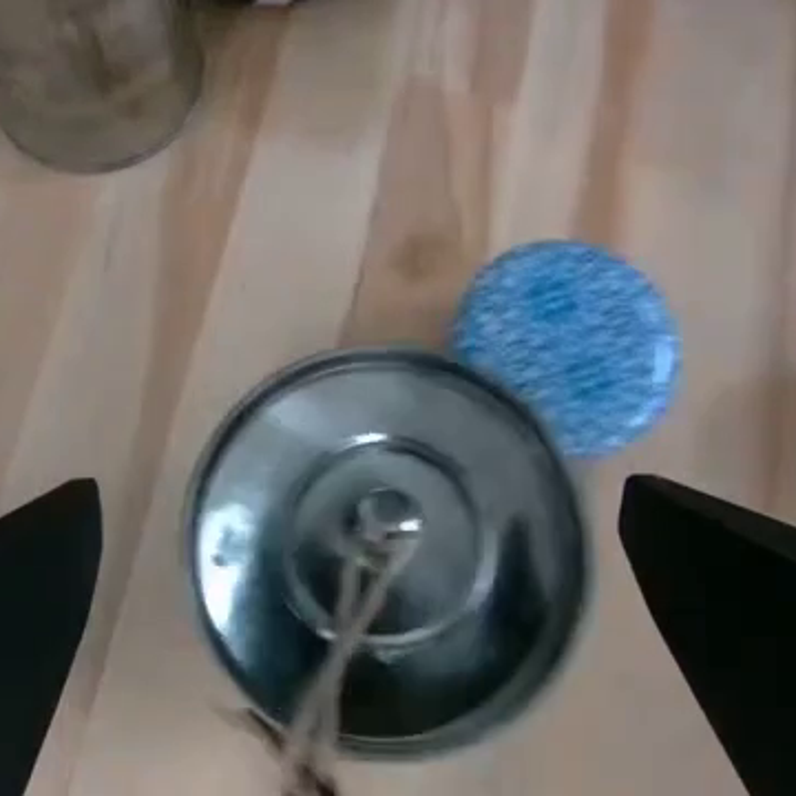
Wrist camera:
> In gripper-forward terms, how far away is the blue holder at (562, 332) from the tips? Round it. Reply in plain English.
The approach-axis offset between the TCP and the blue holder at (562, 332) is 9 cm.
> What is the distance that the fingertips are from the silvery round candle stick holder at (388, 580)? Round it. Reply in plain English.
The Euclidean distance from the gripper fingertips to the silvery round candle stick holder at (388, 580) is 3 cm.
> Alignment to the blue holder at (562, 332), two components please: lateral and vertical. Round it. Reply in plain English.
For the TCP to aim directly at the blue holder at (562, 332), the required in-plane correction is 6 cm right and 0 cm up.
